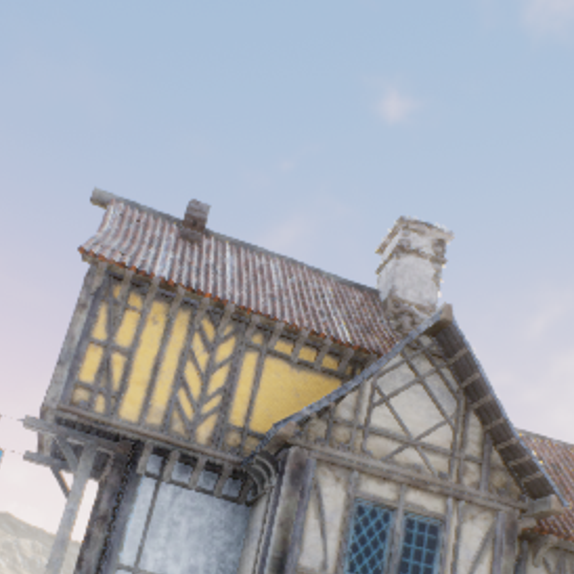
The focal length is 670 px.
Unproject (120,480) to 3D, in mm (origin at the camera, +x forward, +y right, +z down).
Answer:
(12012, -3155, 3654)

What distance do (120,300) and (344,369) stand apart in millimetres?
4725

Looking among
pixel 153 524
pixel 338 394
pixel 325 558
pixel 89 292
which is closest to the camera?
pixel 325 558

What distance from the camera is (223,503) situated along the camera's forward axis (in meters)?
12.3

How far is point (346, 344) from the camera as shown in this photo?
13.8 metres

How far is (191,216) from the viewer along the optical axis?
1611cm

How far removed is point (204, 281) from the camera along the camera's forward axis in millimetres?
13822

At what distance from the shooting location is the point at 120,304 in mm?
12817

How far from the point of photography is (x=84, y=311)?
1258 cm

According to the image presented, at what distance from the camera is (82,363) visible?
1204cm

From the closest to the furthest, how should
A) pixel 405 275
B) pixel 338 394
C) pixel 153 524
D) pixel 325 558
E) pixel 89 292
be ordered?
pixel 325 558
pixel 338 394
pixel 153 524
pixel 89 292
pixel 405 275

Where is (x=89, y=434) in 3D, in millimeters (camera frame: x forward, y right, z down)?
(12205, -3781, 2803)

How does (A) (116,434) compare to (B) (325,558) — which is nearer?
(B) (325,558)

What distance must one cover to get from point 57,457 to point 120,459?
3.01 meters

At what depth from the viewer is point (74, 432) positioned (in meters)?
12.1

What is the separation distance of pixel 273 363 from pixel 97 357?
3490mm

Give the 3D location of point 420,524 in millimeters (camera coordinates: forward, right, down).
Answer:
(10858, 2214, 3961)

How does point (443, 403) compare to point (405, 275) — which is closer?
point (443, 403)

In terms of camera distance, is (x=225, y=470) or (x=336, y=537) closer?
(x=336, y=537)

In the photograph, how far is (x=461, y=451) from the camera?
38.4 feet

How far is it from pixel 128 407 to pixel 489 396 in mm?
6343

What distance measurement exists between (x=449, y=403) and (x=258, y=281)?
200 inches

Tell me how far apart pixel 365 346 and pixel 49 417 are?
21.0ft
